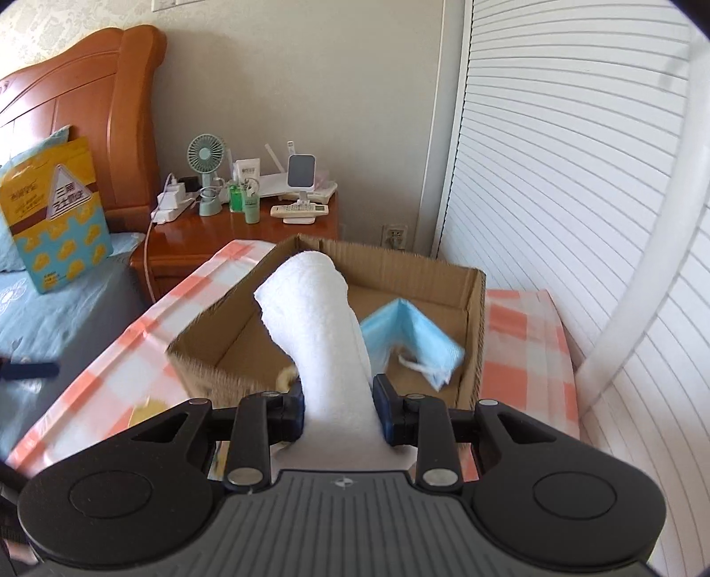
Q1. Let me know whether the surface at (294, 278) is farther from the camera than 10 centimetres.
A: No
B: Yes
A1. B

Q2. What is the distance between the camera and the surface at (148, 334)?
A: 62.8 centimetres
B: 37.0 centimetres
C: 21.7 centimetres
D: 12.8 centimetres
A2. B

Q3. Between the surface at (83, 385) and the surface at (525, 66), which is at greater depth?
A: the surface at (83, 385)
B: the surface at (525, 66)
A3. B

Q4. Checking: how far is the surface at (416, 364) from my camera right now?
A: 14.7 centimetres
B: 31.9 centimetres
A4. B

Q5. distance from camera to the surface at (583, 451)?
A: 5.5 centimetres
B: 3.3 centimetres
A5. A

